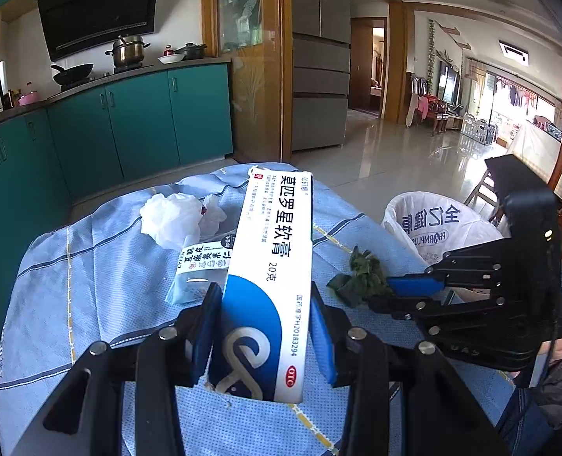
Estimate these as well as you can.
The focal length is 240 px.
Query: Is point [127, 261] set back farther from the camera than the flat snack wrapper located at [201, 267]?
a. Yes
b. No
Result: a
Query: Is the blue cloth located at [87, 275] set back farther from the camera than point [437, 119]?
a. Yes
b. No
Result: b
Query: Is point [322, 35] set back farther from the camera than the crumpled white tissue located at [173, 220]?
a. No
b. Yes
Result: b
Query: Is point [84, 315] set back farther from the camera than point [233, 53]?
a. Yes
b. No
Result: b
